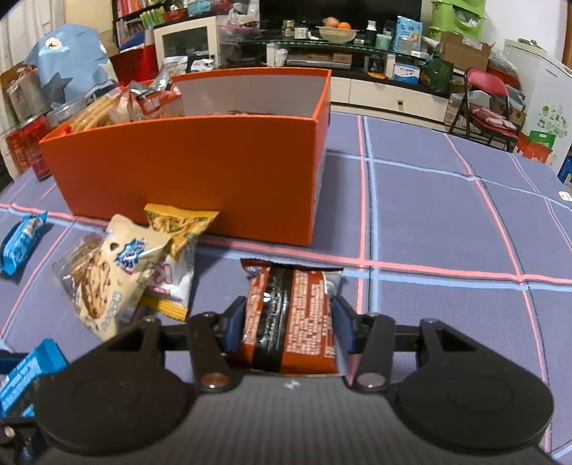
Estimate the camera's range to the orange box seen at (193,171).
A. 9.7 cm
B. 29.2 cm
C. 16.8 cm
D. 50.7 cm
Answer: C. 16.8 cm
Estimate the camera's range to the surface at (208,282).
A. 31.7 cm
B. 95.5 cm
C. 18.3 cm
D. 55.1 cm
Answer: C. 18.3 cm
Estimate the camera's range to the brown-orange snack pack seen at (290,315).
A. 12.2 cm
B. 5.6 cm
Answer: A. 12.2 cm
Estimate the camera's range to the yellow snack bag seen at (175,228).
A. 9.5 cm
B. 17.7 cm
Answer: B. 17.7 cm
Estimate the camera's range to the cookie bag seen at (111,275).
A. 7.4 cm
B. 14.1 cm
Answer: B. 14.1 cm
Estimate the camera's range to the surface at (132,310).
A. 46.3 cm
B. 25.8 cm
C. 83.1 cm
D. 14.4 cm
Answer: D. 14.4 cm
